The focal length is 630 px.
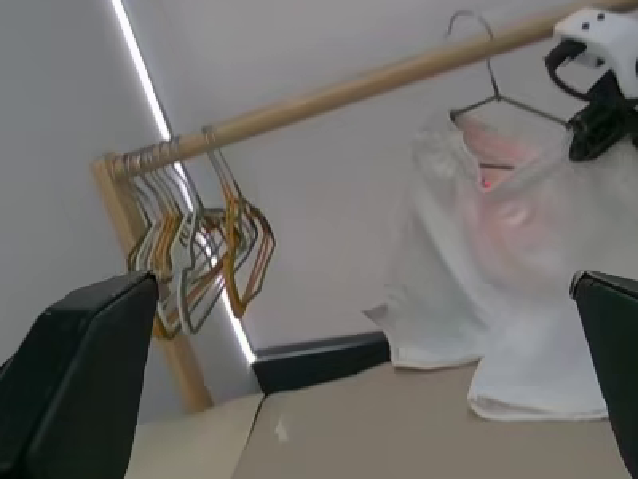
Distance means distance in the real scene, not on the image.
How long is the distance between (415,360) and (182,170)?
349 mm

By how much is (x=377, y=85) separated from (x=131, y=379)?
658 millimetres

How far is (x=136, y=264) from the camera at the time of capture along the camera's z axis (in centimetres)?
72.1

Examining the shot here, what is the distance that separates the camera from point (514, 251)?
660mm

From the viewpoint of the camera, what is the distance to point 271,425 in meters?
0.677

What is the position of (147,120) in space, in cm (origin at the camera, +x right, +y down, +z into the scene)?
(-33.2, -23.0, 121.6)

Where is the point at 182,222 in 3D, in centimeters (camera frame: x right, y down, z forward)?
(-16.4, -2.0, 75.6)

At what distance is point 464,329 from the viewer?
0.688m

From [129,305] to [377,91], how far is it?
65.6 centimetres

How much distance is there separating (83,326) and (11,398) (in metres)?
0.013

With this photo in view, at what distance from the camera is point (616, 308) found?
0.094 metres

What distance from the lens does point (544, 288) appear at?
646mm

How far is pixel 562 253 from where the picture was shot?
0.629 metres

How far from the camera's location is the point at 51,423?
6.4 centimetres

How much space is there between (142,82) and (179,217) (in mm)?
576

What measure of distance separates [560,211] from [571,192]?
2.5cm

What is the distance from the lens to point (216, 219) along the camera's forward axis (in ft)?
2.504

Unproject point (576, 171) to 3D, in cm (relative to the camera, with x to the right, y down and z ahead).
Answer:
(23.9, -6.3, 59.0)
